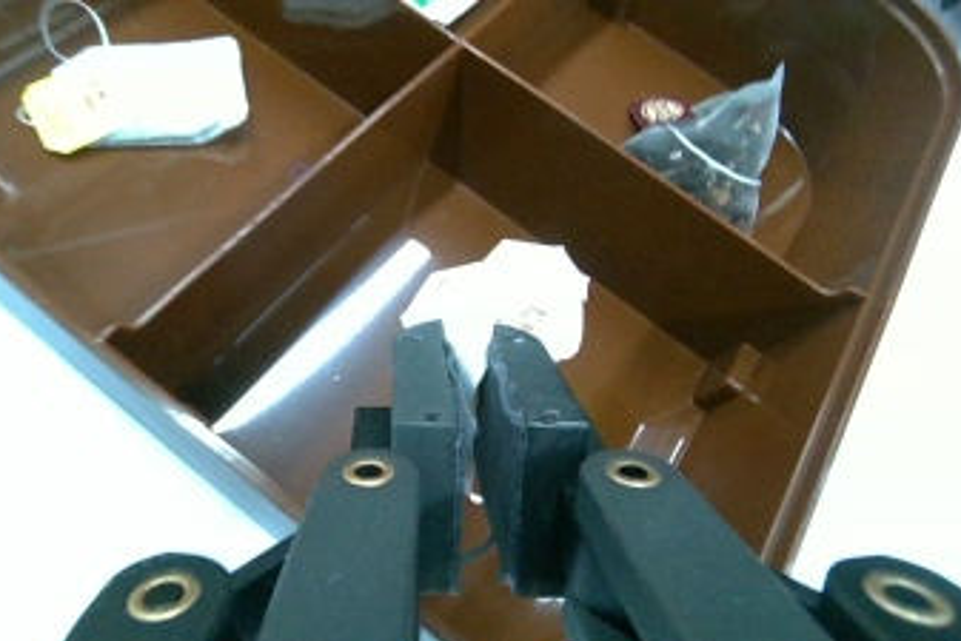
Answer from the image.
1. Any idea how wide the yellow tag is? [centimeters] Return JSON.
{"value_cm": 2.3}
